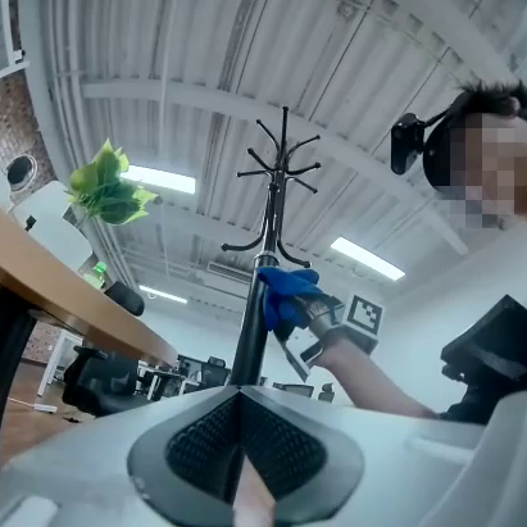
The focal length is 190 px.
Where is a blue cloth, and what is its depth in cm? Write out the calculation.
Location: (285, 284)
Edges: (265, 299), (322, 292)
Apparent size = sqrt((322 - 265)^2 + (299 - 292)^2) = 57 px
Actual size: about 9.3 cm
Depth = focal length * actual size / apparent size = 190 * 9.3 / 57 = 31.0 cm
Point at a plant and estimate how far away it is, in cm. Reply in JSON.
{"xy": [108, 198], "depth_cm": 29.3}
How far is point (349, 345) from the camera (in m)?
0.252
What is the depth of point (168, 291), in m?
4.719
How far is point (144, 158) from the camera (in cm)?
215.7
